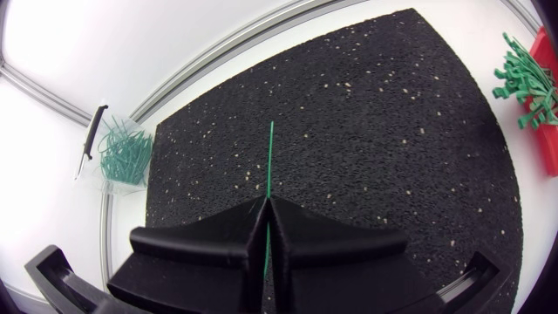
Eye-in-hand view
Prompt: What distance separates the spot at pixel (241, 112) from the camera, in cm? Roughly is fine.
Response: 29 cm

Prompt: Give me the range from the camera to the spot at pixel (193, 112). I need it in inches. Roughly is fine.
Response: 14 in

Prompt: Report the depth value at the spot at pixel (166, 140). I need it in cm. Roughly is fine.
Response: 39 cm

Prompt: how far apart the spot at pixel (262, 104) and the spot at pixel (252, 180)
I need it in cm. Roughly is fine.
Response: 11 cm

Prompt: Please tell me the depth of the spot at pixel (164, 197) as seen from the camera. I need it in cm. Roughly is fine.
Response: 33 cm

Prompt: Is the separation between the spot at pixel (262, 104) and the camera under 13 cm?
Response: no

